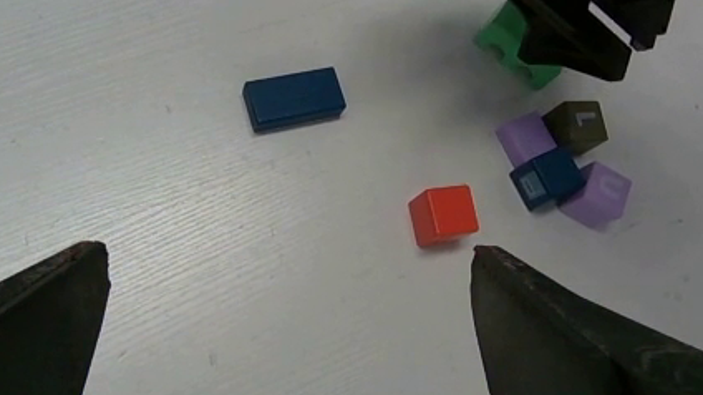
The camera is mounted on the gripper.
If the purple block at pixel [599, 203] were pushed straight away from the small blue block at pixel [305, 97], which way would it move from the camera's view, right or left? right
In the camera image, the small blue block at pixel [305, 97] is absent from which side of the purple block at pixel [599, 203]: left or right? right
